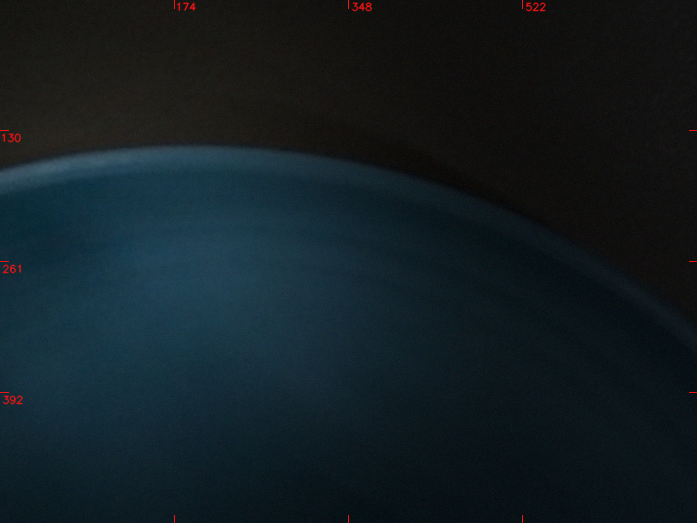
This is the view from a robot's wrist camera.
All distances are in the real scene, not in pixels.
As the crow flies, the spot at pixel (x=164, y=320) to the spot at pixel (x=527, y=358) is five centimetres.
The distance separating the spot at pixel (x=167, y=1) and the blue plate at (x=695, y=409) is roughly ten centimetres.
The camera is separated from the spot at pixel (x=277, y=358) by fifteen centimetres.
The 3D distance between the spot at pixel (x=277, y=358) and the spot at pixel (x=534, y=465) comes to four centimetres.
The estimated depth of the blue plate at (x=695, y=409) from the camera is fourteen centimetres.
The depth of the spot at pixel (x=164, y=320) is fifteen centimetres.
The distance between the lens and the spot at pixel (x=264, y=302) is fifteen centimetres.
